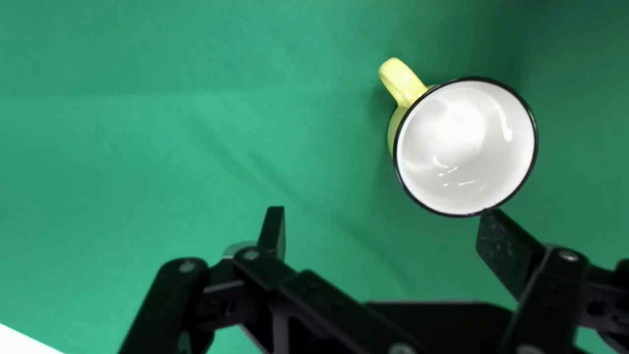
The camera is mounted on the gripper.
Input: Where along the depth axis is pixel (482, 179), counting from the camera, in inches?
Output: About 10.7 inches.
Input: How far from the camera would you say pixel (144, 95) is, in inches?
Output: About 13.4 inches.
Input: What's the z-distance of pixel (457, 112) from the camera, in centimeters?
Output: About 30.6 centimeters.
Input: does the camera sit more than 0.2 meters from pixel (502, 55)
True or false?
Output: True.
